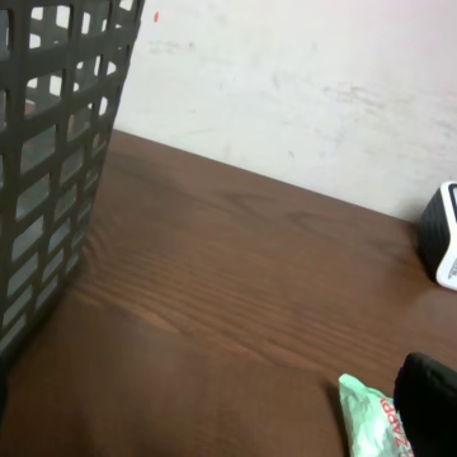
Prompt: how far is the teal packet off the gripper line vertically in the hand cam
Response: down: 6.3 inches

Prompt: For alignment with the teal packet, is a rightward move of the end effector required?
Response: yes

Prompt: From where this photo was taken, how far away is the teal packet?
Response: 10.1 inches

